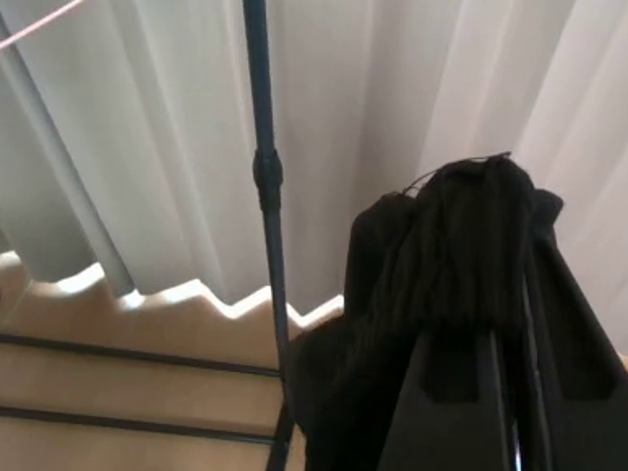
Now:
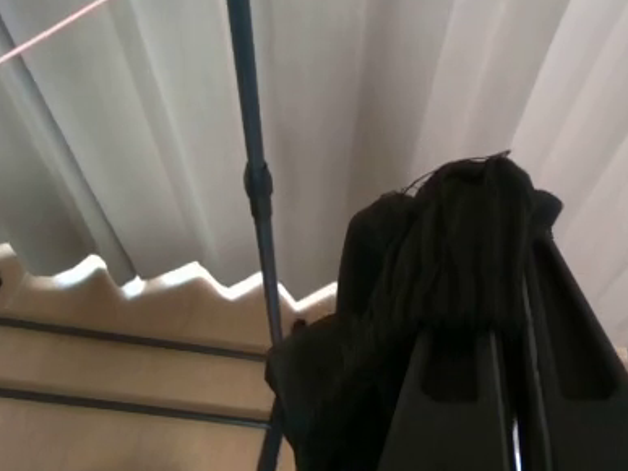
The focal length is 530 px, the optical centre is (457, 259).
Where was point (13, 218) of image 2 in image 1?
[14, 225]
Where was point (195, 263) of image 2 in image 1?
[196, 281]
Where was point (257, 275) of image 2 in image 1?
[260, 290]
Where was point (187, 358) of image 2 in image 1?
[189, 373]
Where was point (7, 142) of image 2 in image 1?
[9, 151]
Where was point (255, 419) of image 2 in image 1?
[259, 435]
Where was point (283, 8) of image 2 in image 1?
[290, 6]
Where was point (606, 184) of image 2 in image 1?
[616, 184]
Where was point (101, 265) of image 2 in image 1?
[101, 279]
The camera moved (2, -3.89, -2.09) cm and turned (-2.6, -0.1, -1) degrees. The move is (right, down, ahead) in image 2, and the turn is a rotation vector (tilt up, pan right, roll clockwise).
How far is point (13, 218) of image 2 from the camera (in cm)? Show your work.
In image 1: (14, 225)
Lens distortion: too large to triangulate
Depth ≈ 116.0 cm
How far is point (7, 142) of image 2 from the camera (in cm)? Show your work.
In image 1: (9, 151)
Lens distortion: too large to triangulate
Depth ≈ 100.5 cm
